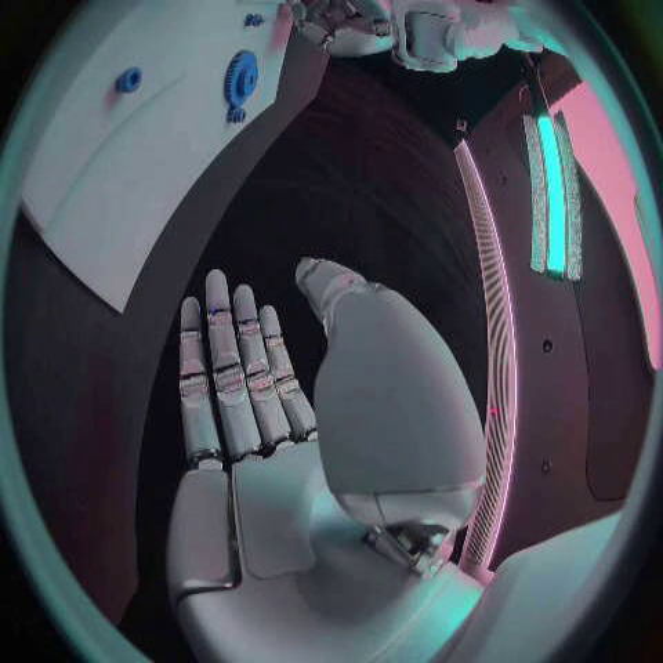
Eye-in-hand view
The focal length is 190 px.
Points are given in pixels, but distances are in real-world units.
The straight-line distance between the spot at pixel [189, 227] and the spot at pixel [159, 293] is 8.5 centimeters.
The spot at pixel [180, 218] is at a depth of 17.4 centimeters.
The camera is separated from the spot at pixel [213, 159] by 18.5 centimeters.
Taking depth into account, the spot at pixel [181, 225] and the spot at pixel [213, 159] are 8.5 centimeters apart.
The depth of the spot at pixel [159, 293] is 18.4 centimeters.
The z-distance from the camera to the spot at pixel [189, 227] is 20.6 centimeters.
The range from the camera to the spot at pixel [181, 225] is 18.4 centimeters.
